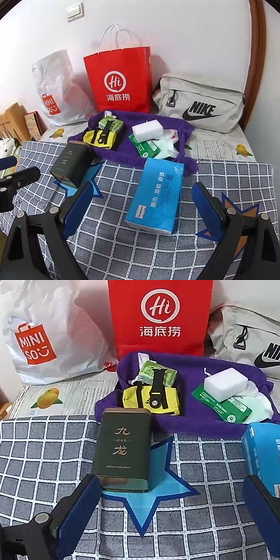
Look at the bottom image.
the grey pouch at (266, 344) depth (from camera):
40.1 cm
the dark green tin at (122, 451) observed depth:
27.4 cm
camera proximity the point at (22, 500) vs the white plastic bag at (42, 327):
the point at (22, 500)
